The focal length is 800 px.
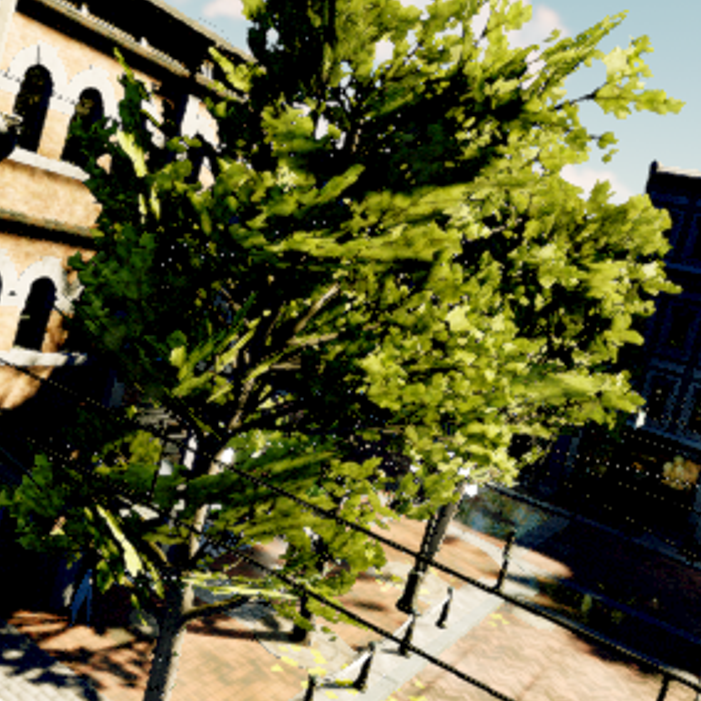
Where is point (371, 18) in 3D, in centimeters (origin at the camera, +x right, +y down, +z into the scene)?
(23, -402, 933)

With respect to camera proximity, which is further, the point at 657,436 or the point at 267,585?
the point at 657,436

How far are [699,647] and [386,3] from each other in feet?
62.0

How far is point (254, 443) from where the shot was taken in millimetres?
13427

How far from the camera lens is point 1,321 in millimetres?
10644

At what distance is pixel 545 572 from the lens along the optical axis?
24.1 metres

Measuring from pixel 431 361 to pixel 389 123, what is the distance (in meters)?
2.98

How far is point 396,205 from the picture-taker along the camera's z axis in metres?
8.20

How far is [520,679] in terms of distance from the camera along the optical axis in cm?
1670

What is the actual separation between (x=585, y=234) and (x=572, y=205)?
0.75 metres

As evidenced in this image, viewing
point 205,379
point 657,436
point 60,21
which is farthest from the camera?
point 657,436

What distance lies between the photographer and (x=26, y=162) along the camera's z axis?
10.1 metres

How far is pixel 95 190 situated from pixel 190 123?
558 cm

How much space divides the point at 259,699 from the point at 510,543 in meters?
13.0

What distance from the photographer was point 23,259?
34.9ft

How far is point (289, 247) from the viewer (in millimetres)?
6420

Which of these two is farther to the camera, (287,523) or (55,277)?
(55,277)

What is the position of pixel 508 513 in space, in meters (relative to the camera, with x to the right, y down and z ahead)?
(5.42, 5.61, 29.71)

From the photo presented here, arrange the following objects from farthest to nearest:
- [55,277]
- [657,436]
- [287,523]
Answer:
[657,436], [55,277], [287,523]

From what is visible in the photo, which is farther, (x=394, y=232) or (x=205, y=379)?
(x=394, y=232)

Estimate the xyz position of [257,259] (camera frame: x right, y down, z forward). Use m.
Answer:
(-0.83, -0.81, 6.79)

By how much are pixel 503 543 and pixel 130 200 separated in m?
20.7

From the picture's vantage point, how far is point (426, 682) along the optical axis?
603 inches
